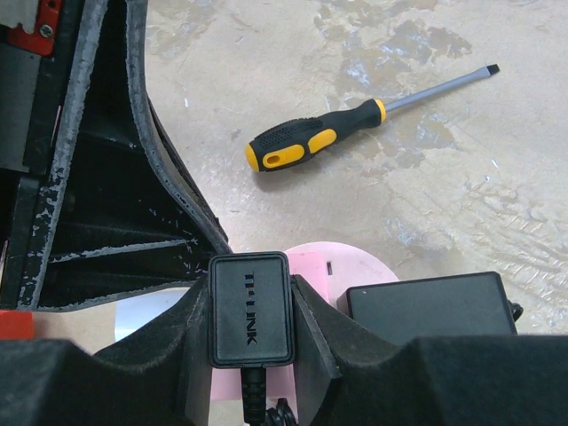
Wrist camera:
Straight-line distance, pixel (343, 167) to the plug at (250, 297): 7 inches.
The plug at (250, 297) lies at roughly 5 inches from the camera.
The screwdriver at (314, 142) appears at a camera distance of 10 inches.
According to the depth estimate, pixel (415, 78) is 12 inches from the camera.
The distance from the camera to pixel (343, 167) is 11 inches.
